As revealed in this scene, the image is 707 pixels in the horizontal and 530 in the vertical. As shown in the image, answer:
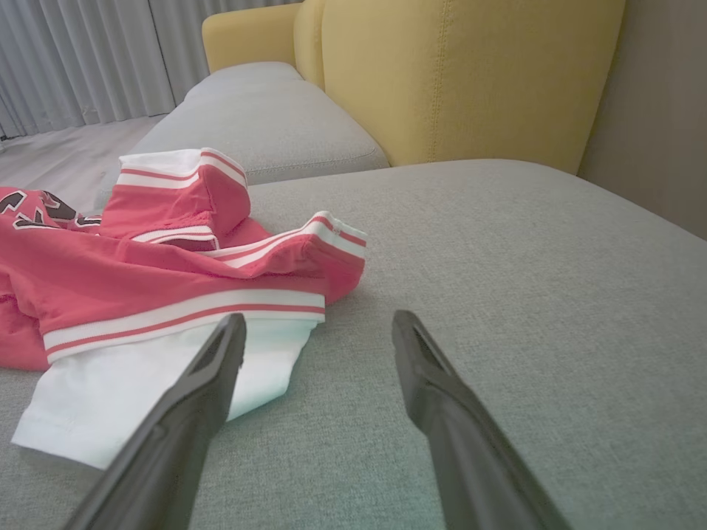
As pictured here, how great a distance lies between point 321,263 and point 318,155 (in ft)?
1.66

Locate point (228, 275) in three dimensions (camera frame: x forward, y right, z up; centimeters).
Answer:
(20.0, -7.1, -0.6)

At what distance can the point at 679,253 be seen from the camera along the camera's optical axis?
0.958ft

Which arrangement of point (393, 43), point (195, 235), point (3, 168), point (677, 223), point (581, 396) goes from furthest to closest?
point (3, 168) → point (393, 43) → point (677, 223) → point (195, 235) → point (581, 396)

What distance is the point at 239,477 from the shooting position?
0.15 meters

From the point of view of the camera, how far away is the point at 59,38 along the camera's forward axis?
113.38 inches

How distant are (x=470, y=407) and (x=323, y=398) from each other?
0.12 m

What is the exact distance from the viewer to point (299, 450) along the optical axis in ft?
0.53

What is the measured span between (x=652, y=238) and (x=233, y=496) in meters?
0.35

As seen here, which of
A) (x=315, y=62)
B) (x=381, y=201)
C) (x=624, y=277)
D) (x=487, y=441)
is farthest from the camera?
(x=315, y=62)

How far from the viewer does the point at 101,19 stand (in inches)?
114.22

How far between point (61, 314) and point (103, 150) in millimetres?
2744

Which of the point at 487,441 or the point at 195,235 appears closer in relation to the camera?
the point at 487,441

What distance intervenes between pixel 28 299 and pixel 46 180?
2252 mm

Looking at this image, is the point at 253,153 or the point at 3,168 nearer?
the point at 253,153

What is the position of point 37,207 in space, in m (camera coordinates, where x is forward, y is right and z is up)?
(0.257, -0.244, 0.046)

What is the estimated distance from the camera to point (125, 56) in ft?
10.11

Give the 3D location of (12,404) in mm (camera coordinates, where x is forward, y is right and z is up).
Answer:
(172, -187, -76)

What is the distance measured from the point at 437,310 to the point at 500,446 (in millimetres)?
169

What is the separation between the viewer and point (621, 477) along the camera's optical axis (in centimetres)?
15.4

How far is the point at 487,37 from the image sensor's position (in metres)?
0.55

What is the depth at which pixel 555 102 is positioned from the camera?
617 millimetres
